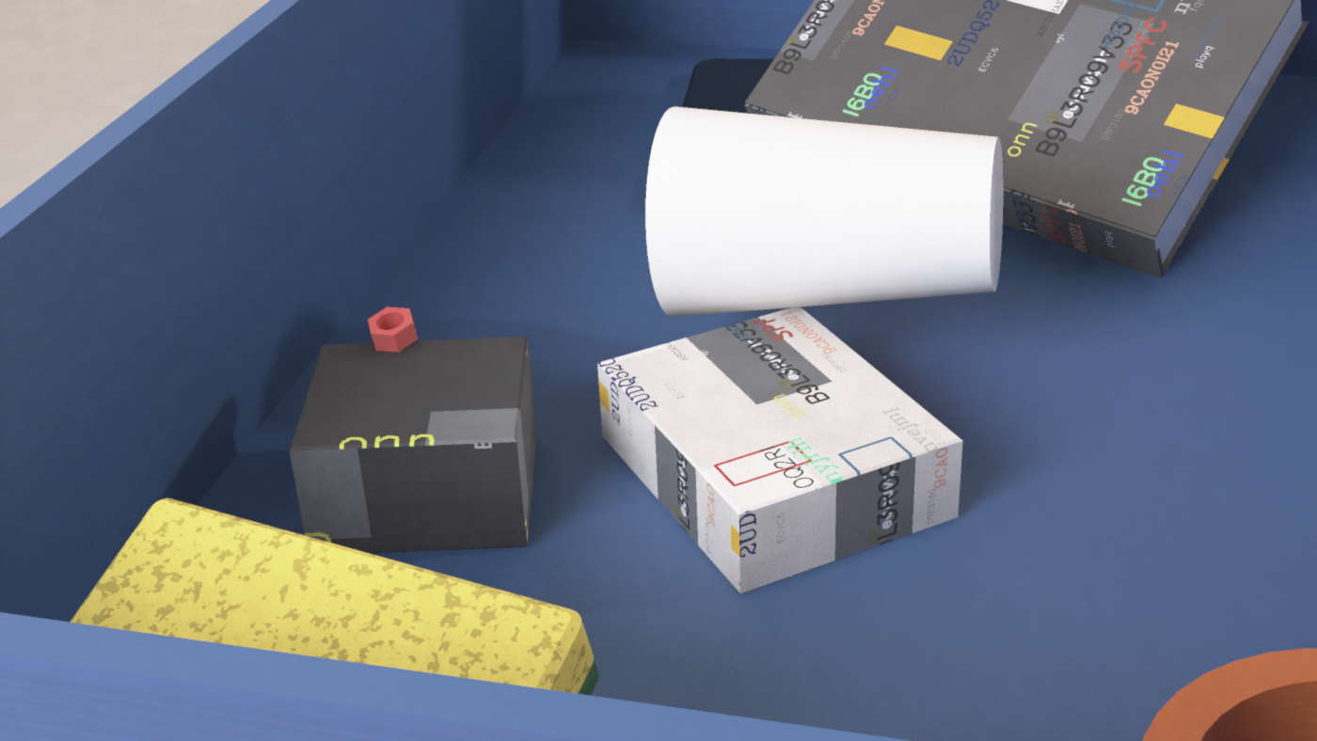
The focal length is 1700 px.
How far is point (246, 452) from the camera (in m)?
0.54
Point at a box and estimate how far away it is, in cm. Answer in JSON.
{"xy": [418, 446], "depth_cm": 46.8}
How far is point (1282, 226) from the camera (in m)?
0.64
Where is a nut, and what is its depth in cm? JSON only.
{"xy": [392, 329], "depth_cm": 50.7}
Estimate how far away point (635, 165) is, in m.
0.71
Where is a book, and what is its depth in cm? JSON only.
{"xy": [1056, 98], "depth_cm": 62.9}
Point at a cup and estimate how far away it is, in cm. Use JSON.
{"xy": [817, 212], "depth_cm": 50.7}
